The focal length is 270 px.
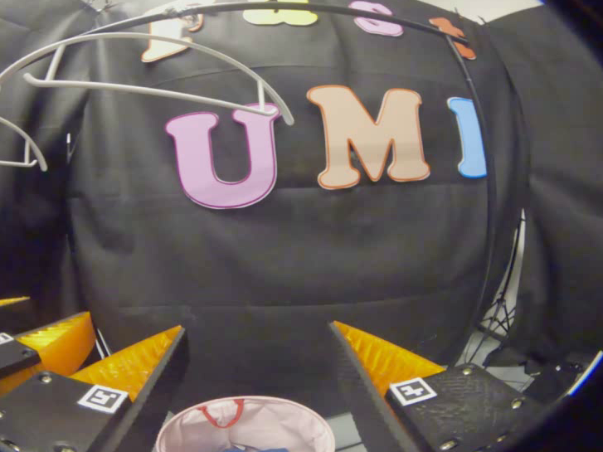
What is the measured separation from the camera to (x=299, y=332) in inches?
26.44

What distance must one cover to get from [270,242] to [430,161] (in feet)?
1.725

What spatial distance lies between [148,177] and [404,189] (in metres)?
0.681

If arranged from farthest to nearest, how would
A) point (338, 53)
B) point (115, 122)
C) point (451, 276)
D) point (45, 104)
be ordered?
point (451, 276) → point (338, 53) → point (115, 122) → point (45, 104)

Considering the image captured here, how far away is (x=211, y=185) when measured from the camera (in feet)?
2.038

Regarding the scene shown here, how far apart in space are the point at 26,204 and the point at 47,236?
12.0 cm

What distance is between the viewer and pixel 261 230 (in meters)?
0.644

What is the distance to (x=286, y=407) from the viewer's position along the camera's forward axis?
480mm

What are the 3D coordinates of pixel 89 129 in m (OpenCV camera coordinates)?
(-0.568, -0.305, 0.509)

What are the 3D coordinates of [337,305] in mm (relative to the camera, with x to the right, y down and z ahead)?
(102, 241, 684)

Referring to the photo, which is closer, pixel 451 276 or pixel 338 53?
pixel 338 53

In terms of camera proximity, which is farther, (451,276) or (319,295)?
(451,276)

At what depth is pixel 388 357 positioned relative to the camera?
103 millimetres

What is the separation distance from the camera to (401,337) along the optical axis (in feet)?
2.473

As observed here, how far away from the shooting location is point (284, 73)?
1.975 ft

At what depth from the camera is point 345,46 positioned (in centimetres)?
62.1

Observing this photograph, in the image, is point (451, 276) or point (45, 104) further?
point (451, 276)

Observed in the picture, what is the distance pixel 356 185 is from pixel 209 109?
17.36 inches

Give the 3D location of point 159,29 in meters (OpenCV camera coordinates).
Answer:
(-0.403, -0.711, 0.521)

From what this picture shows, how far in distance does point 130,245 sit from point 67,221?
0.684 ft

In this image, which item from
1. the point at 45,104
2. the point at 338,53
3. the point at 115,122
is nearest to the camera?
the point at 45,104

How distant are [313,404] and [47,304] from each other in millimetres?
910

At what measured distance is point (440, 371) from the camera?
0.081m
